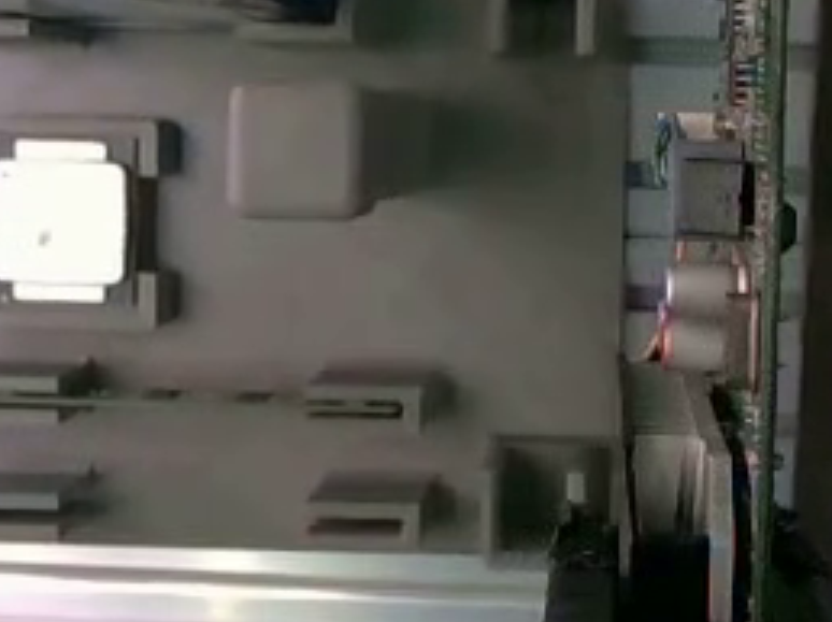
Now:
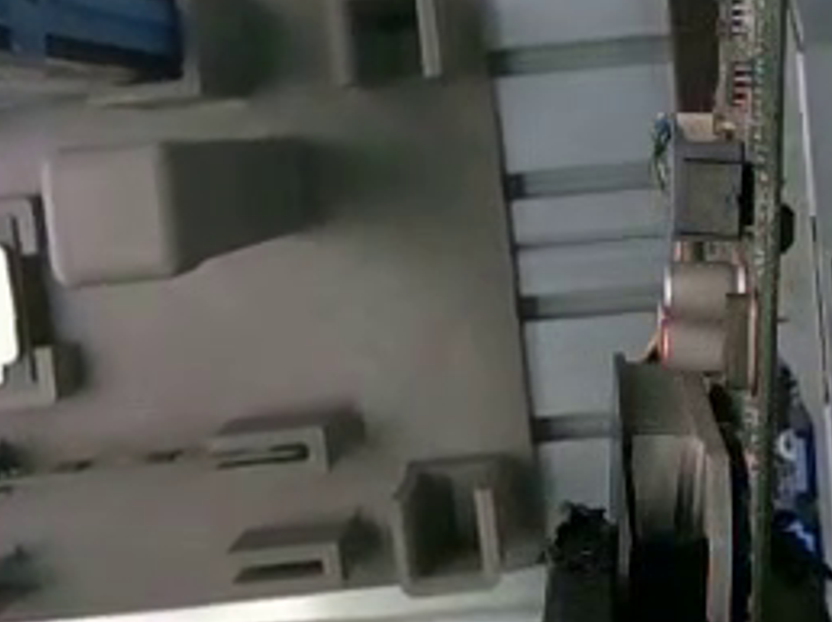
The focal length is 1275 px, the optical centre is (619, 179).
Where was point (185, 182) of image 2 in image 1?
[370, 127]
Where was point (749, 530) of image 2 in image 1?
on the gripper
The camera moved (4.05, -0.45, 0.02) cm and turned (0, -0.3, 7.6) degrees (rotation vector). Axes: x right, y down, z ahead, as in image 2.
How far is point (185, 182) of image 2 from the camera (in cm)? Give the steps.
Same point in image 1: (370, 127)
Lens distortion: small
Corrected for the turn = (370, 127) rotated by (0, 0.3, -7.6) degrees = (372, 160)
Disparity in x = 372 - 185 = 187 px
Pixels from centre = 372 - 619 = -247 px
Depth = (focal length * move right - pixels from centre * move ahead) / disparity = (1275 * 4.05 - (-247) * 0.02) / 187 = (5163.75 - (-4.94)) / 187 = 5168.69 / 187 = 27.6 cm
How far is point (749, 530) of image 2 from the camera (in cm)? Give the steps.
Same point in image 1: it moves with the camera, so can't triangulate
Depth: about 12.9 cm
